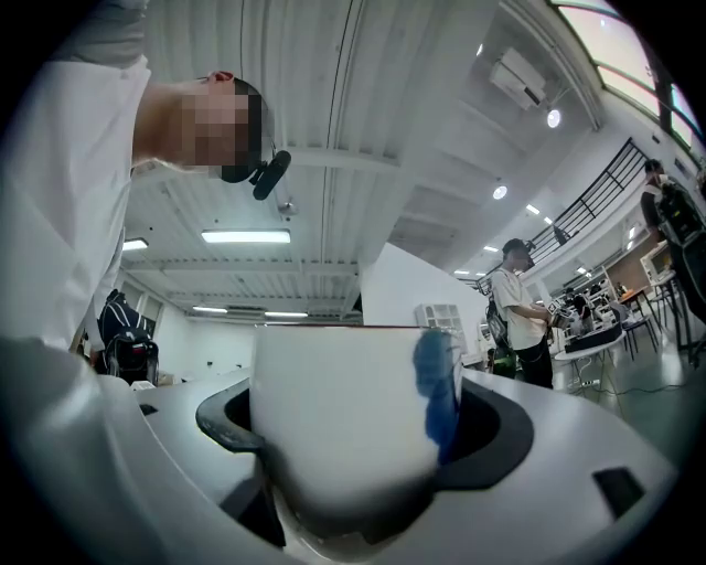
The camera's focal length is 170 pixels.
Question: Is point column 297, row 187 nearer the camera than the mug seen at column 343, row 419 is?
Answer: No

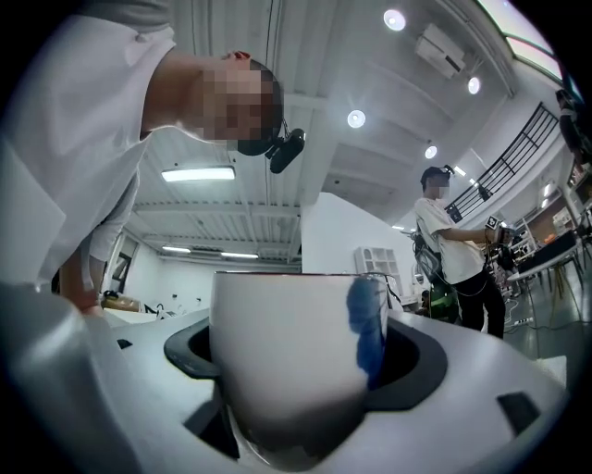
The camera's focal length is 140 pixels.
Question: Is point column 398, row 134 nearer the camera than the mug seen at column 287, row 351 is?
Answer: No

